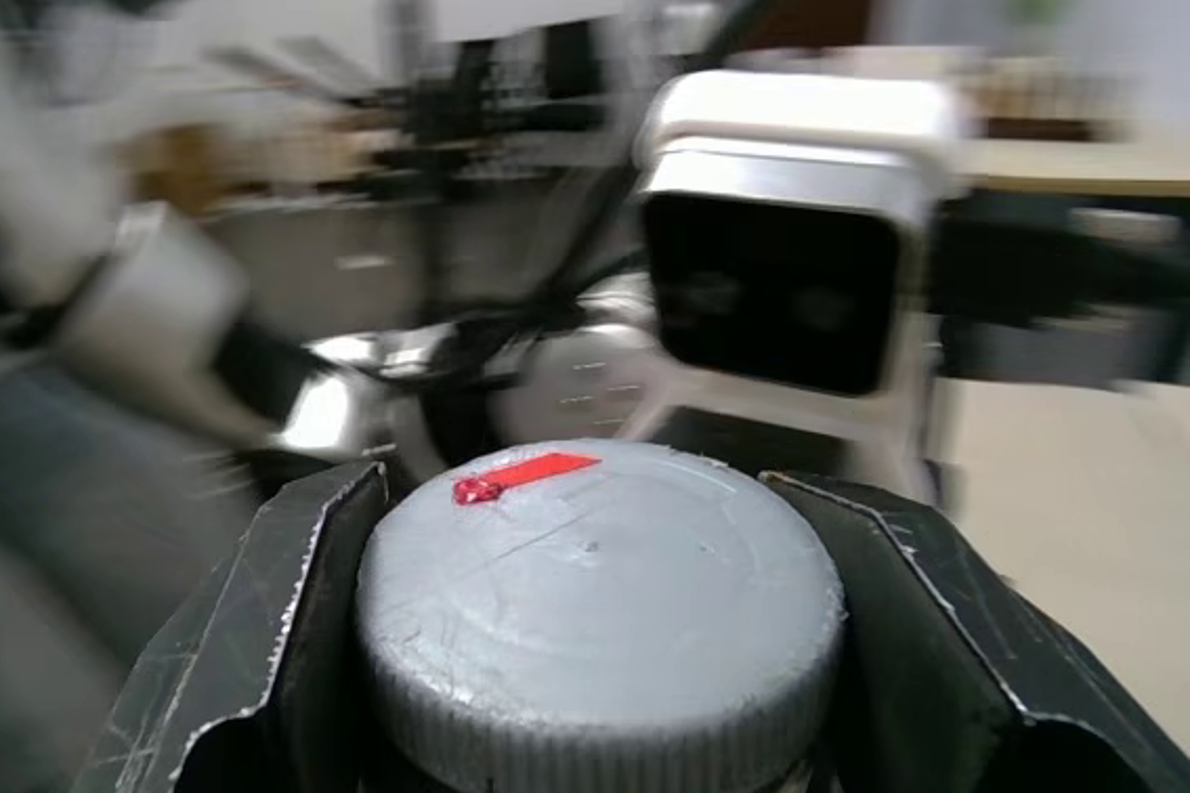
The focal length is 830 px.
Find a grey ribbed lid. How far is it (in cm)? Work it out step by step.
Location: (605, 643)
Opposite edges: (359, 629), (838, 629)
Span in pixels = 838 - 359 = 479 px
Real span: about 4.0 cm
Distance from the camera = focal length * real span / span in pixels = 830 * 4.0 / 479 = 6.9 cm
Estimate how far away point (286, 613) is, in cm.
6.5
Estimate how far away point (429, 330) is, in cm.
30.5
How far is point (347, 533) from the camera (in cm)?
7.9
